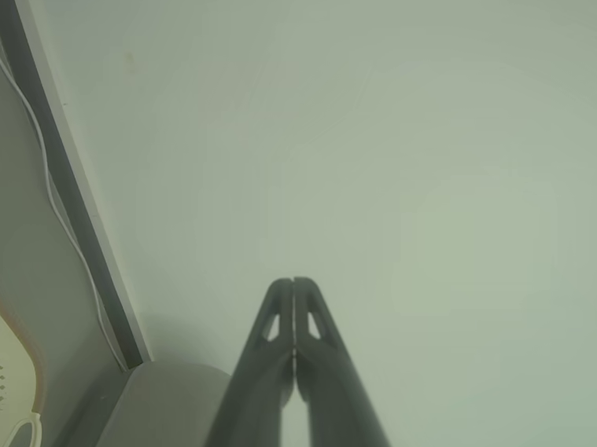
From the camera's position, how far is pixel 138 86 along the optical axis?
2.218 feet

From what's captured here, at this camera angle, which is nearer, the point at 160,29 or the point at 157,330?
the point at 160,29

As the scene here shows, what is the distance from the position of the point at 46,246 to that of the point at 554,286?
1018mm

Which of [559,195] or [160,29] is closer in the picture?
[160,29]

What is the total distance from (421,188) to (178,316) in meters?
0.61

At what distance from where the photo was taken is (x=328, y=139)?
691 mm

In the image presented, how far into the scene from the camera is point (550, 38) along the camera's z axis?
1.972 ft

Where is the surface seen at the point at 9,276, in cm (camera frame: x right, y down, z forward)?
(-47.6, 8.7, 61.7)

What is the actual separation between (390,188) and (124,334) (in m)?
0.71

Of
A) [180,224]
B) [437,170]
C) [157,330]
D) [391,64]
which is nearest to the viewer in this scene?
[391,64]

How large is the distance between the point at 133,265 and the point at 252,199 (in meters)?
0.32

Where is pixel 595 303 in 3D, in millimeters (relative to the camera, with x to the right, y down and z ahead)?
(638, 171, 789)

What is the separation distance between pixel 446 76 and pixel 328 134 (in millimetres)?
209

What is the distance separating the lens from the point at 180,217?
0.78 metres

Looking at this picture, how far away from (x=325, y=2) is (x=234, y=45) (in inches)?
6.09

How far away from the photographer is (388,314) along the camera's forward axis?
84.4cm

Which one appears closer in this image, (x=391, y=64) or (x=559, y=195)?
(x=391, y=64)

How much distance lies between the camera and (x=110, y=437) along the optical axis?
630 millimetres

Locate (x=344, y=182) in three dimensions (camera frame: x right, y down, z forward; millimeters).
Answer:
(88, -76, 723)

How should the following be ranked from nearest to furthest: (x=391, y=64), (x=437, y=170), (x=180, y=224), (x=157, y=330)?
(x=391, y=64) → (x=437, y=170) → (x=180, y=224) → (x=157, y=330)

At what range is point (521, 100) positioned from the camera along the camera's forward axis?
0.64 m

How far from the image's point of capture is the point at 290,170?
0.72m

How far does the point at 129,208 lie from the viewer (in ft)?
2.55
